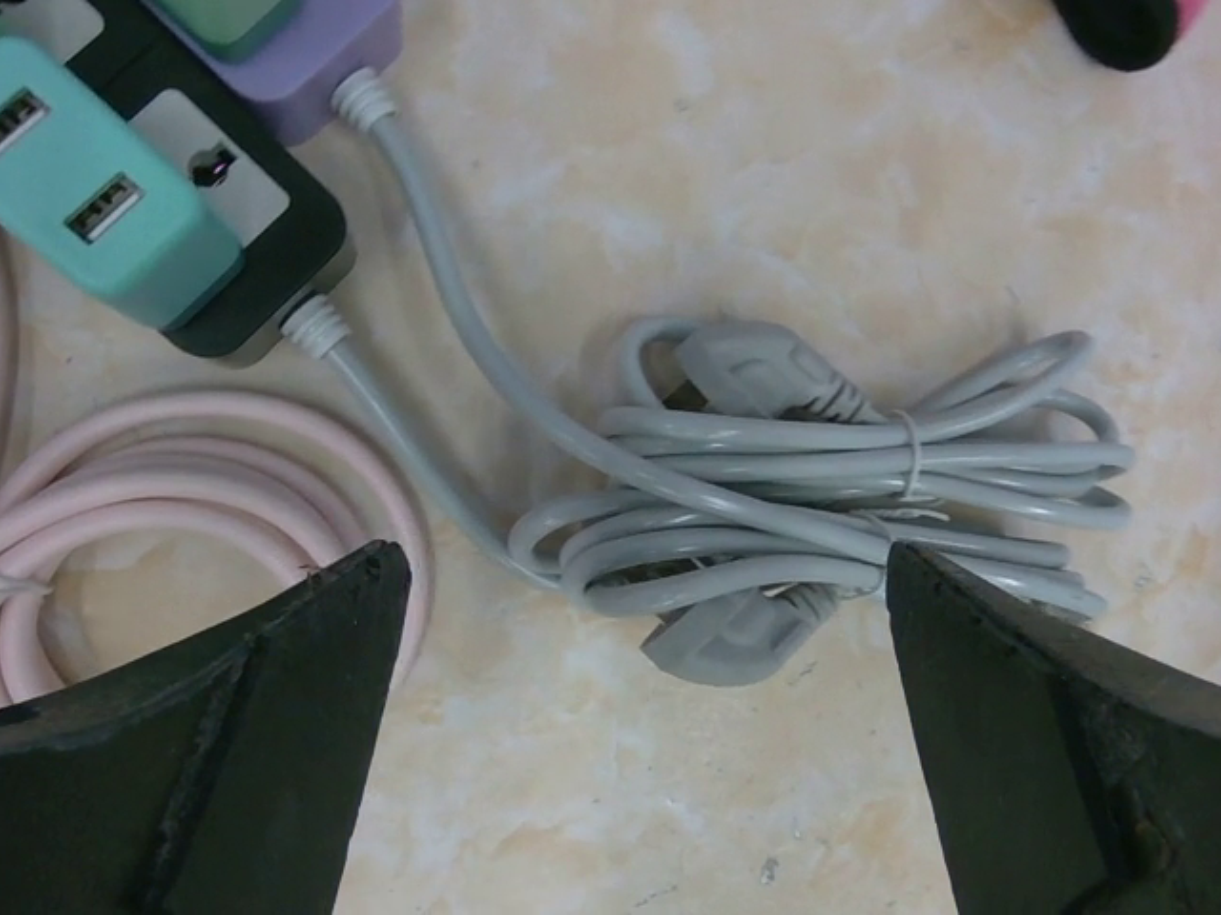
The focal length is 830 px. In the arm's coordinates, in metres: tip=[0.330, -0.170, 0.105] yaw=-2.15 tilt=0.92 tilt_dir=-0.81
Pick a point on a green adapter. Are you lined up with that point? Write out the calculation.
Green adapter: pixel (27, 142)
Where the gripper would land if lowered straight down: (581, 539)
Error right in the picture ~ -0.100 m
Error up in the picture ~ 0.069 m
Picture right, in the arm's axes = (cos(yaw), sin(yaw)) = (cos(-2.15), sin(-2.15)) = (-0.547, -0.837)
Picture up, in the arm's axes = (-sin(yaw), cos(yaw)) = (0.837, -0.547)
Move = error right * picture right + error up * picture up = -0.100 * (-0.547, -0.837) + 0.069 * (0.837, -0.547) = (0.112, 0.046) m
Goal = tip + move = (0.330, -0.170) + (0.112, 0.046) = (0.442, -0.124) m
Length of the move = sqrt(0.112**2 + 0.046**2) = 0.121 m
Lined up (within 0.02 m)? 0.121 >= 0.02, so no
